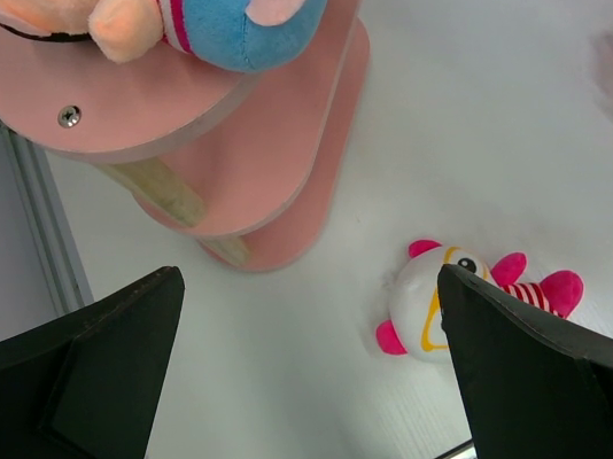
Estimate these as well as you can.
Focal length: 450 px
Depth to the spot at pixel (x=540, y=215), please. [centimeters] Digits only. 53.4
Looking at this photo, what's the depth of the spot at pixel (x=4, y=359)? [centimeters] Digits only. 7.4
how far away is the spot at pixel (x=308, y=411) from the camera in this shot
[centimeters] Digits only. 51.3
